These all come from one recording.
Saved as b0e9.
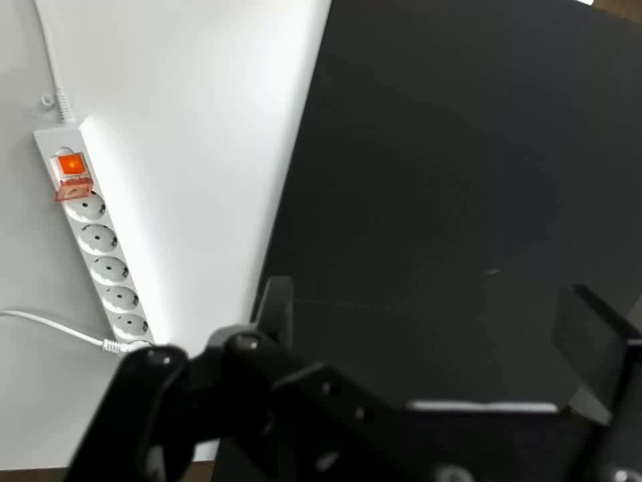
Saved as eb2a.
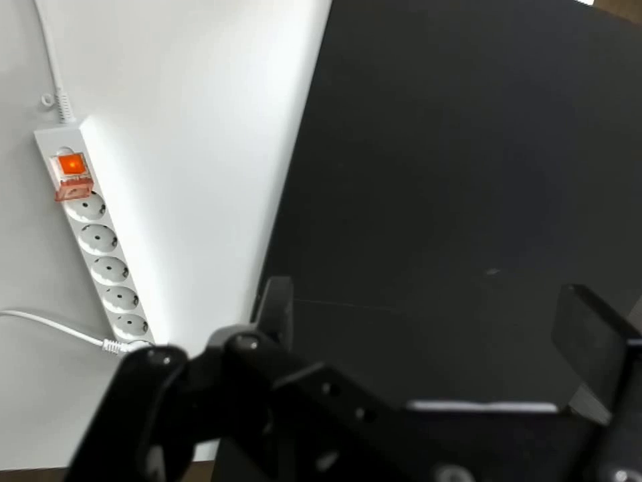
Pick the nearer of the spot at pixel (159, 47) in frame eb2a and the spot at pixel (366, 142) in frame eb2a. spot at pixel (159, 47) in frame eb2a
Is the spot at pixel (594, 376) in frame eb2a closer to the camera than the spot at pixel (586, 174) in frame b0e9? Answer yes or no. Yes
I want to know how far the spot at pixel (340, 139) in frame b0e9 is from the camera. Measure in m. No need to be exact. 0.58
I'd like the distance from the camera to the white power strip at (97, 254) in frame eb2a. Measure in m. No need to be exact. 0.57
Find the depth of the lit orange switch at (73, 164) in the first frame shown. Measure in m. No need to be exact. 0.52
